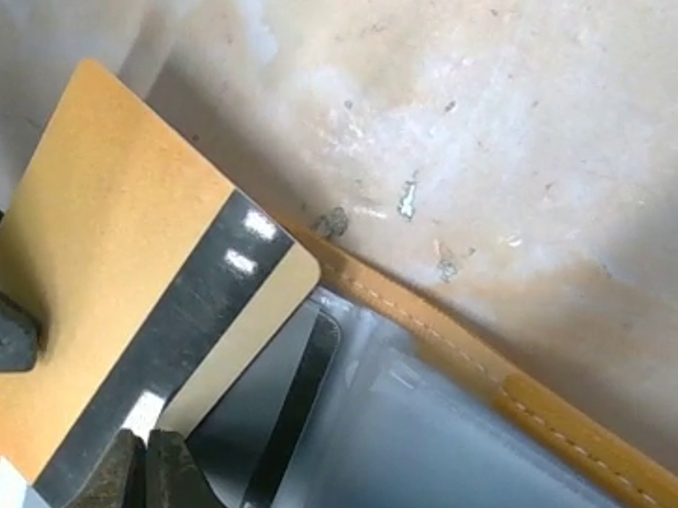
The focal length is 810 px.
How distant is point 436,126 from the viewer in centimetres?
12.3

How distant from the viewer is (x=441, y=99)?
122mm

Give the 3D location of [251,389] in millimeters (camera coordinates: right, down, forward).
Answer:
(-15, 23, 138)

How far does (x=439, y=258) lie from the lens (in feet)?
0.409

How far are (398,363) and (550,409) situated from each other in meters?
0.022

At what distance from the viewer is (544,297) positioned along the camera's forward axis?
0.117 metres

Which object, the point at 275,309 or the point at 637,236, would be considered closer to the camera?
the point at 637,236

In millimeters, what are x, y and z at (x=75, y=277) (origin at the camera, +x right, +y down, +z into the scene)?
(-49, 4, 145)

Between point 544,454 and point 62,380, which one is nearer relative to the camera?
point 544,454

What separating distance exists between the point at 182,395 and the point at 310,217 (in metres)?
0.038

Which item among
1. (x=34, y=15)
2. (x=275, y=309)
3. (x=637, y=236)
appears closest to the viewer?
(x=637, y=236)

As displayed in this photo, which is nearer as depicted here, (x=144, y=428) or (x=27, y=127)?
(x=144, y=428)

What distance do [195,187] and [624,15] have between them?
64 millimetres

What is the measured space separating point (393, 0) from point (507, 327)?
0.163ft

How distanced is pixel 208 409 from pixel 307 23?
0.066 m

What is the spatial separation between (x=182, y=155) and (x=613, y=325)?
0.225 ft

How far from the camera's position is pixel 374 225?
13.0 centimetres

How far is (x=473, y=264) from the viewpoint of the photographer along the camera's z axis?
0.400 feet

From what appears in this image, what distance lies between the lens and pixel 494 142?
11.8 cm

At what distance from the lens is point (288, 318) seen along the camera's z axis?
0.430 ft

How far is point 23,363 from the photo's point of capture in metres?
0.146

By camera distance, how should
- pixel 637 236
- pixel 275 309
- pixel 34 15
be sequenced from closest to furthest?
pixel 637 236, pixel 275 309, pixel 34 15

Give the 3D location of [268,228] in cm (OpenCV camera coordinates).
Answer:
(-1.1, -0.4, 12.8)
